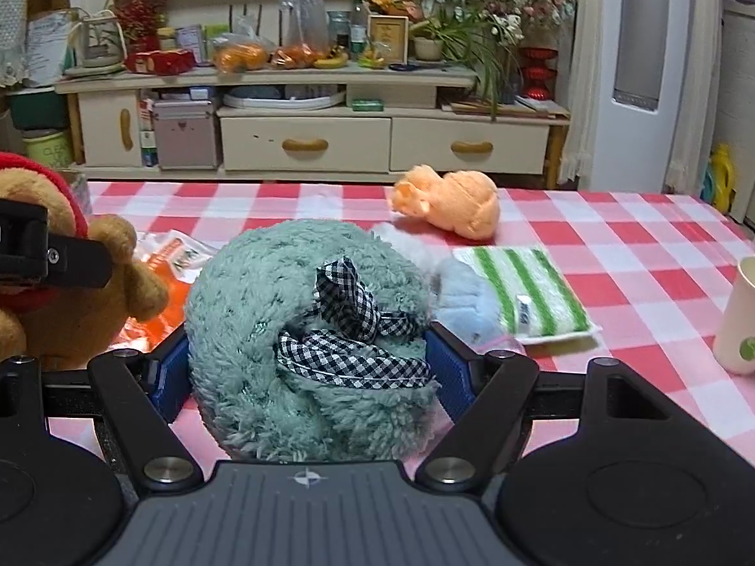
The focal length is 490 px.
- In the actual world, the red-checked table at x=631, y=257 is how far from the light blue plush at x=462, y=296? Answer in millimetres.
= 254
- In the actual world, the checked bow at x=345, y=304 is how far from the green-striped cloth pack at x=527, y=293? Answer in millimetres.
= 274
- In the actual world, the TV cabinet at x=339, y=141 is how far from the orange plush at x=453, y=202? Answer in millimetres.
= 980
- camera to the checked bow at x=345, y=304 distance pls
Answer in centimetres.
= 10.8
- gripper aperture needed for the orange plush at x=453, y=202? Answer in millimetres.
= 56
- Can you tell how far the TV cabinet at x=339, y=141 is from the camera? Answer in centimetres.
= 139.4
